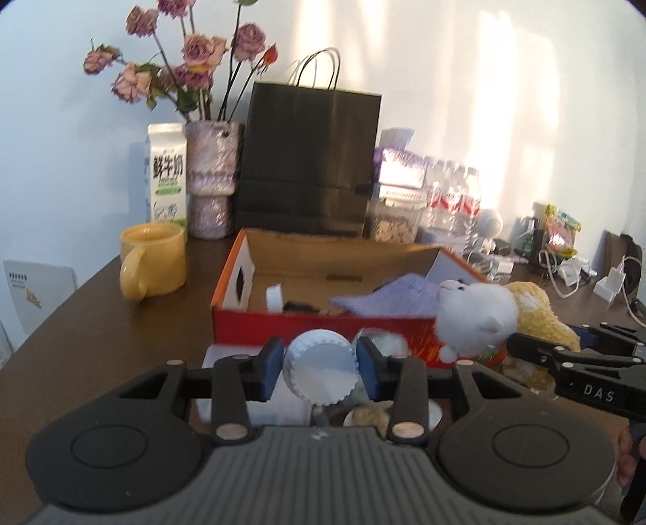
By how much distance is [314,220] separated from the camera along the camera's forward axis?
595mm

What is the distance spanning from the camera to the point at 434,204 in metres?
0.669

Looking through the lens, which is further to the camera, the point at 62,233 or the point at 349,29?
the point at 62,233

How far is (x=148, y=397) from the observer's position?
7.7 centimetres

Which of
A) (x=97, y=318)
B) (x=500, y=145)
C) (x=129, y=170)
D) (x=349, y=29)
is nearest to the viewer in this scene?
(x=97, y=318)

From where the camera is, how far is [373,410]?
21.0cm

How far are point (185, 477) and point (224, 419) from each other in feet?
0.070

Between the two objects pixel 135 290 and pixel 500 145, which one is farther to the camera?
pixel 500 145

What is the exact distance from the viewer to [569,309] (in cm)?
47.4

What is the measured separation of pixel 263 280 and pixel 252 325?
21.4 centimetres

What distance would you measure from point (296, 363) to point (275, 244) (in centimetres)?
32.4

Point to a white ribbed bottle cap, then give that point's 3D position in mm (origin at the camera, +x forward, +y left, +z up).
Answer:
[321, 372], at (136, -1, -48)

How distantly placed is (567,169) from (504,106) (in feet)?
1.109

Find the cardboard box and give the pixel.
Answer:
[323, 323]

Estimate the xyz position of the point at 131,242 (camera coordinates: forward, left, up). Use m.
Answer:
(0.325, 0.238, 0.034)

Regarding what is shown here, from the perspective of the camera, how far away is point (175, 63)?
0.520 metres

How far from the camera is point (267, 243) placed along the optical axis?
44.1cm

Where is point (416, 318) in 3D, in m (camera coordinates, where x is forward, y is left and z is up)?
(0.252, -0.084, -0.043)

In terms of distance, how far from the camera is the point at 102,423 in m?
0.051
